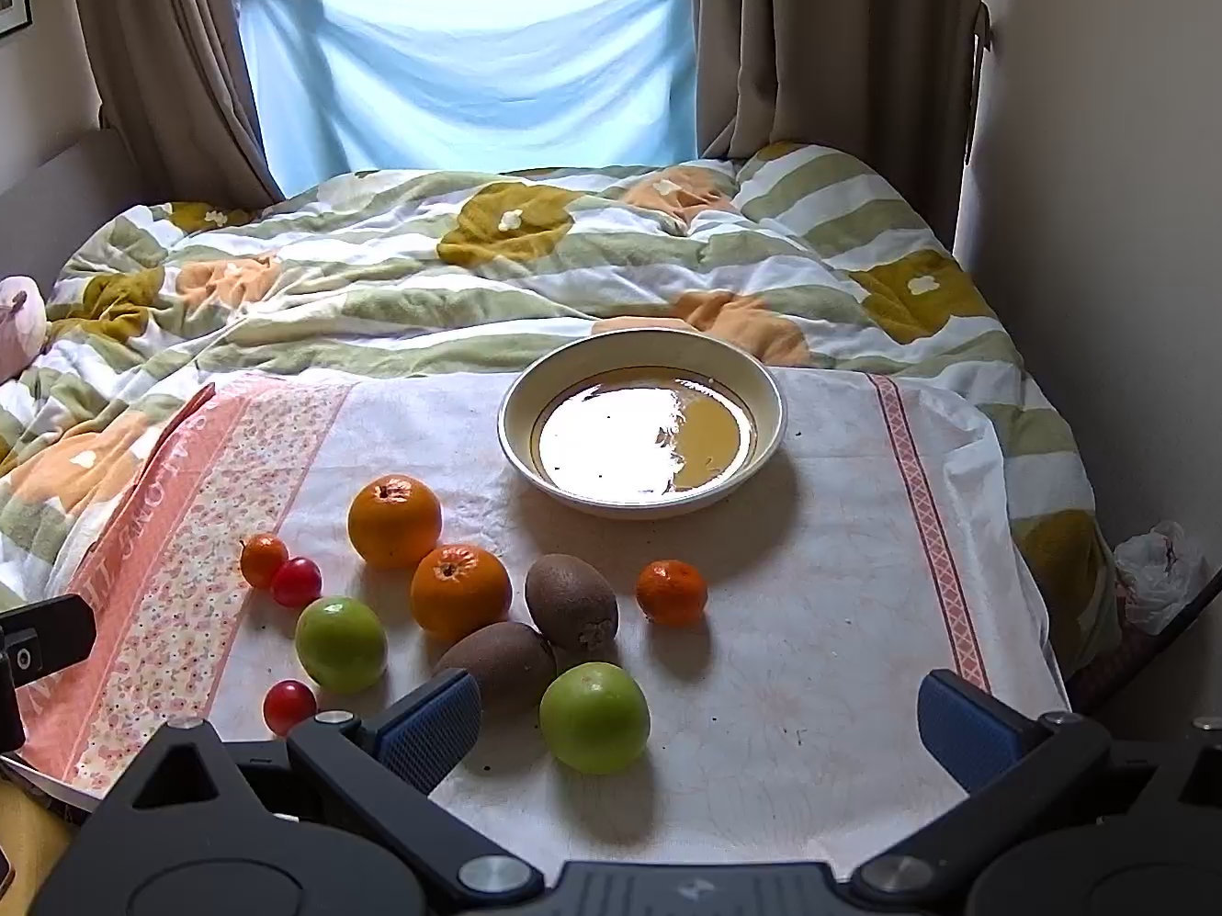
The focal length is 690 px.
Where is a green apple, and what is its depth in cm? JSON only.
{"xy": [594, 709], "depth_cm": 30.0}
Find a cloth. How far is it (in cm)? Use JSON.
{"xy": [819, 46], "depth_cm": 108.9}
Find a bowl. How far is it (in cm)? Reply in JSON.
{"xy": [701, 356], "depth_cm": 52.6}
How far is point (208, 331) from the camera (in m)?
0.957
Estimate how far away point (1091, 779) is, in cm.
7.4
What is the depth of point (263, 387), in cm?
56.4
